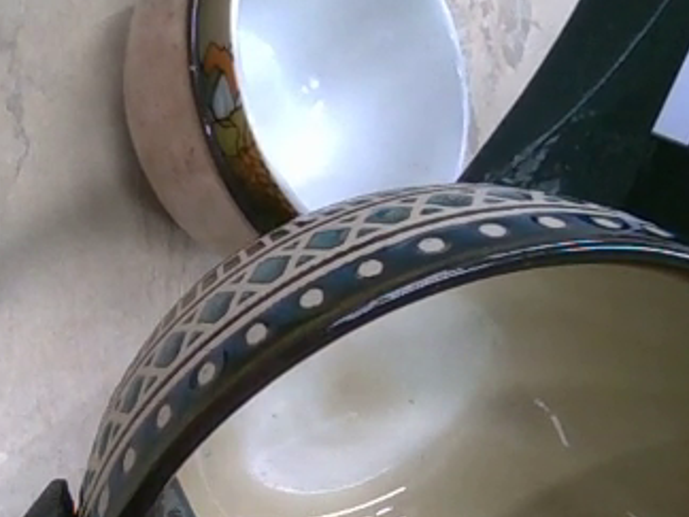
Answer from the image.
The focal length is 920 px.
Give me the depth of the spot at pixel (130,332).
302 mm.
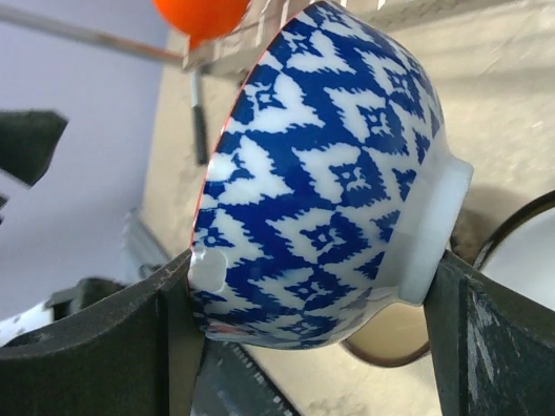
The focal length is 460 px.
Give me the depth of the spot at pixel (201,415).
561 mm.
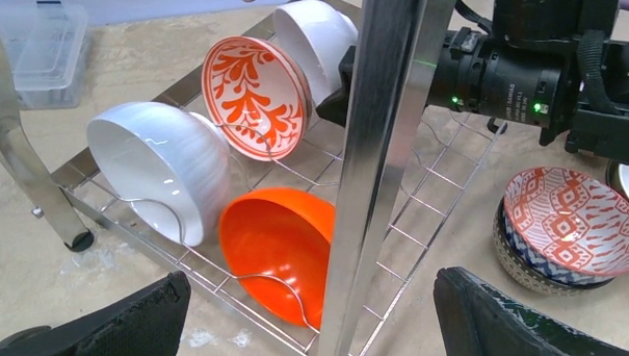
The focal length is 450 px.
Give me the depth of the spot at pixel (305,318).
328 mm.
